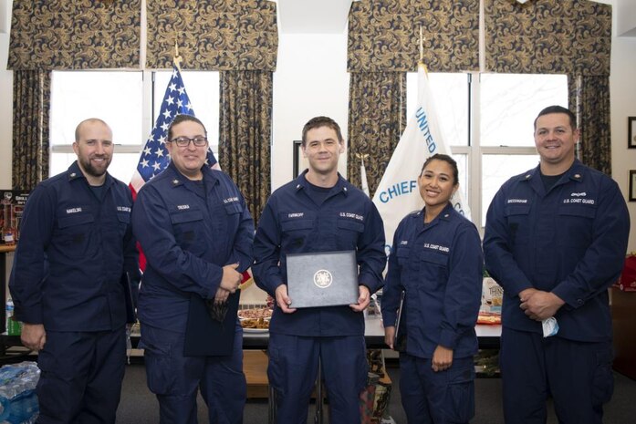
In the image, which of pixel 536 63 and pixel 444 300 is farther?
pixel 536 63

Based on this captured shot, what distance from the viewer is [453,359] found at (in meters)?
2.30

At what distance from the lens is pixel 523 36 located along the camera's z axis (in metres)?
5.34

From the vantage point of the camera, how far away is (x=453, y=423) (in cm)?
226

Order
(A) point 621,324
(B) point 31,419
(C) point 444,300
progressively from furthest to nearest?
(A) point 621,324
(B) point 31,419
(C) point 444,300

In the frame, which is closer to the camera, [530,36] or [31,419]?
[31,419]

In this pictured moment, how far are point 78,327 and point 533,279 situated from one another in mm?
2007

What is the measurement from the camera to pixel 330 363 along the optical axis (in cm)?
234

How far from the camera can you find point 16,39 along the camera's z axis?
521 cm

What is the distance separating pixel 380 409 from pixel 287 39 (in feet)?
11.4

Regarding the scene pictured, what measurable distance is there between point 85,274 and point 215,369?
0.73 metres

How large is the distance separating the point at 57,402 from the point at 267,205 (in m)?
1.27

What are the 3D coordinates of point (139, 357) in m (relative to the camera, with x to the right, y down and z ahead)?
(-1.63, 1.33, 5.18)

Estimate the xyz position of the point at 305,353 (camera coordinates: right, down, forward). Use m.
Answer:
(-0.05, 0.58, 2.31)

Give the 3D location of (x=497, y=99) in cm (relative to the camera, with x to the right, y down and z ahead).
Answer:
(177, -111, 560)

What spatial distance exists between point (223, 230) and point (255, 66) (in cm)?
307

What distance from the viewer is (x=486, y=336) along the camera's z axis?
2881mm

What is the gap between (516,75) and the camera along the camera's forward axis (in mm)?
5590

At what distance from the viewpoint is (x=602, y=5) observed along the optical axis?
5363mm

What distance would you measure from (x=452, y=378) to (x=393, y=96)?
11.4ft

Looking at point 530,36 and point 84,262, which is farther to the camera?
point 530,36

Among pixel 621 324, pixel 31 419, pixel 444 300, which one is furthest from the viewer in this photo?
pixel 621 324

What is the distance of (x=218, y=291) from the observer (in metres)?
2.36
